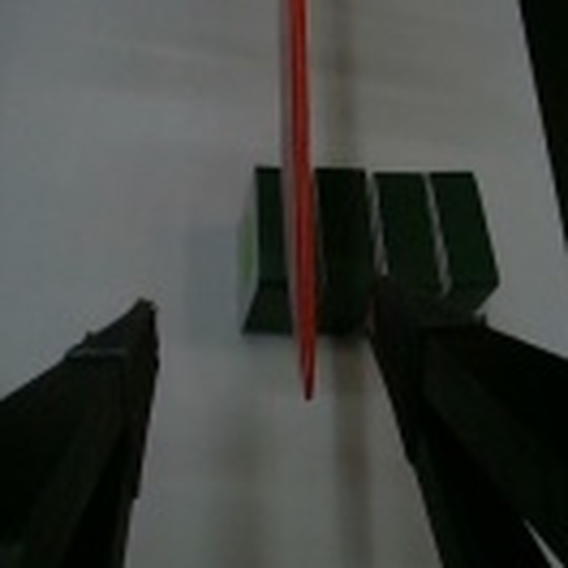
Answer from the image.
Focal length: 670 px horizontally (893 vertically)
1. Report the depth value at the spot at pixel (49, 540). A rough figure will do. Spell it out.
eight centimetres
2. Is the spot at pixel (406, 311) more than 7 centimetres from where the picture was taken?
yes
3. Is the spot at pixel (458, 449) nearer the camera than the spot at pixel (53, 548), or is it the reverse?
the spot at pixel (53, 548)
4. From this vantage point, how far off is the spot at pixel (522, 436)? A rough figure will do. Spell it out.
nine centimetres
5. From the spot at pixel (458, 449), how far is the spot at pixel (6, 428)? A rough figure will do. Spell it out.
eight centimetres
